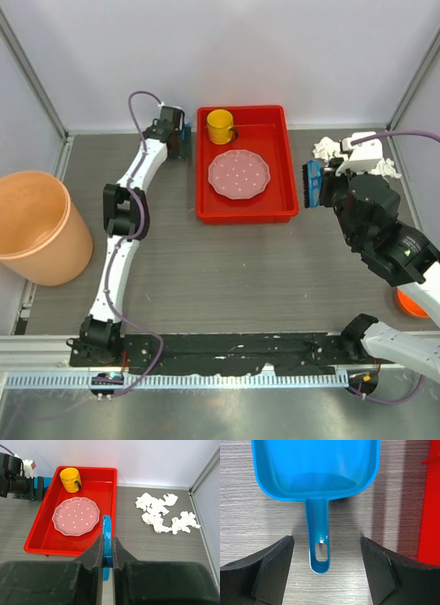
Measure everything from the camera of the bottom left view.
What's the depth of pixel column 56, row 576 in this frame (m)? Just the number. 0.032
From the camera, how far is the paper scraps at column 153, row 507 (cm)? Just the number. 60.8
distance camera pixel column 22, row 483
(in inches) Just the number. 18.9
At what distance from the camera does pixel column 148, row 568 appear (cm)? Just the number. 3.3
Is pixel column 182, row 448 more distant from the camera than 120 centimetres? No
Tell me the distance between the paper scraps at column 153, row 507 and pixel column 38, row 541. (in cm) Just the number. 49.3
